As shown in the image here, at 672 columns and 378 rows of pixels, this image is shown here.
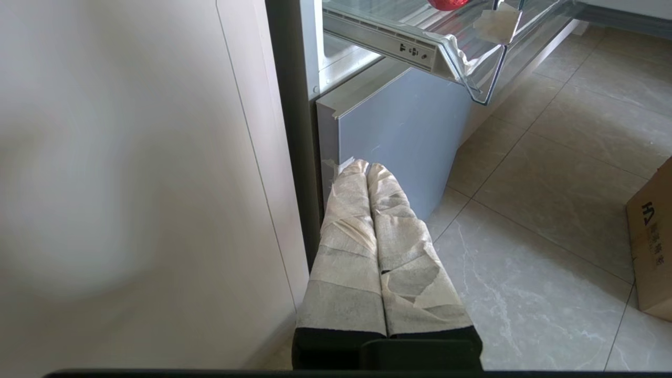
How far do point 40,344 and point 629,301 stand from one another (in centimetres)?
152.1

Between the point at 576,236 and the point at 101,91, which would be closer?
the point at 101,91

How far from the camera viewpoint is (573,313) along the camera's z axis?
110.2 centimetres

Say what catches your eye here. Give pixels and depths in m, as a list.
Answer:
- drawer rail [391,44]: 0.474 m
- cardboard box [651,247]: 1.140 m

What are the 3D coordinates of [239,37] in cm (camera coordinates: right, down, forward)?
(-11.4, -18.5, 41.0)

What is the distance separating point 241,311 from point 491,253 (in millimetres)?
926

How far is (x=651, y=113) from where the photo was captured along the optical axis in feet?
5.775

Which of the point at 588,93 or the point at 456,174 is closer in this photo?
the point at 456,174

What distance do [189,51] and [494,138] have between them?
5.216 ft

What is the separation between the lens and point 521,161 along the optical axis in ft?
5.093

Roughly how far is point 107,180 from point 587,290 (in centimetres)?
139.7

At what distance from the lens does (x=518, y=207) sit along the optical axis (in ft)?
4.534

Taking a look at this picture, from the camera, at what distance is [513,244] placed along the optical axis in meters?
1.270

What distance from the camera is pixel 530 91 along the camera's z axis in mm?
1911

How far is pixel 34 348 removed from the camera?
1.344 feet

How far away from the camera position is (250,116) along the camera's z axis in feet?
1.609

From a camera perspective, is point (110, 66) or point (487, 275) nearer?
point (110, 66)

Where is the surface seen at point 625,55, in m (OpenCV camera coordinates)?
(1.817, -0.845, 2.124)
